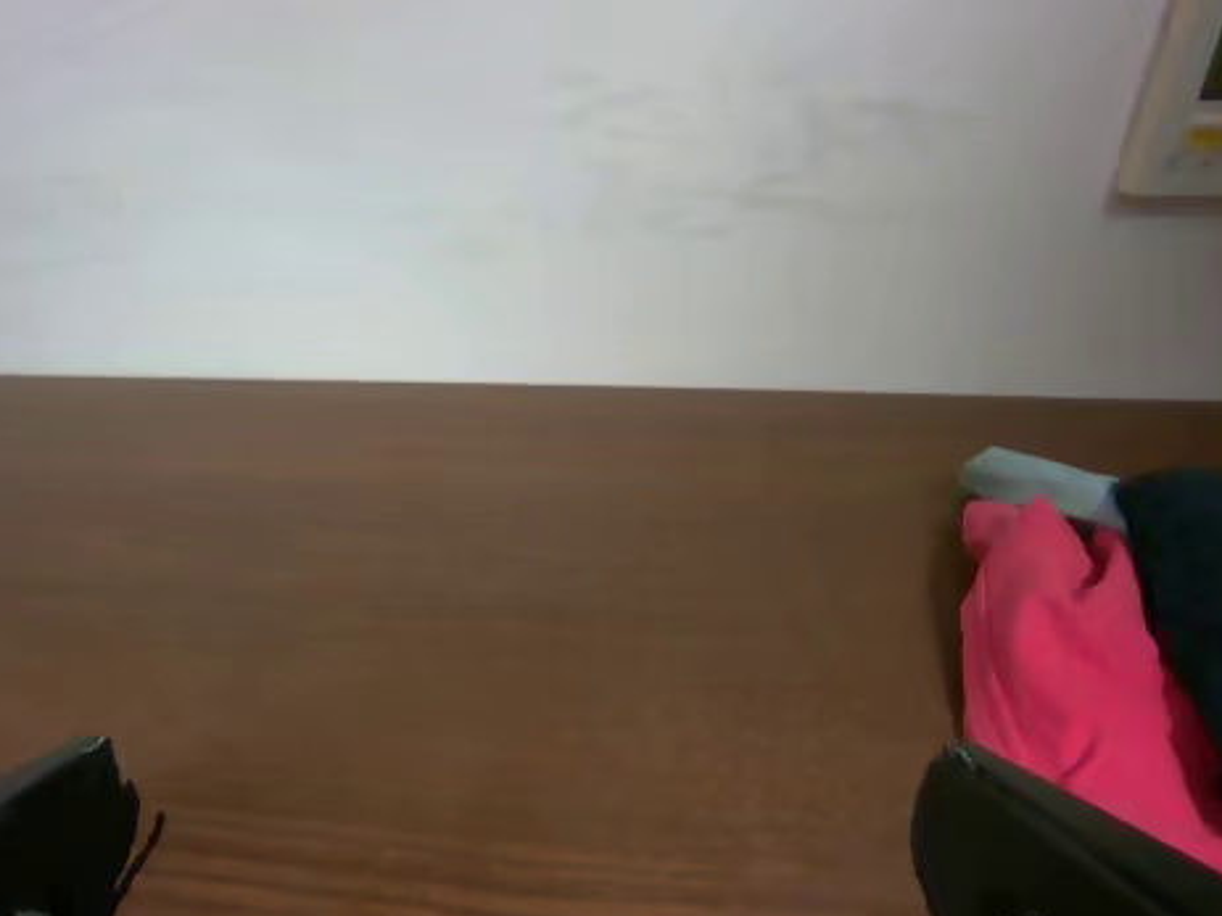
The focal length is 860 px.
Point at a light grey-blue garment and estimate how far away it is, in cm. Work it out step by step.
Location: (1012, 476)
Endpoints: (964, 466), (1115, 503)
Size in the image = √((1115 - 964)² + (503 - 466)²) = 155 px
Physical size ≈ 7.8 cm
Depth = focal length × physical size / size in the image = 860 × 7.8 / 155 = 43.3 cm
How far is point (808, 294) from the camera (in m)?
0.588
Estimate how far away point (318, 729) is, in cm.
33.6
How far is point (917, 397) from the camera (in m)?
0.606
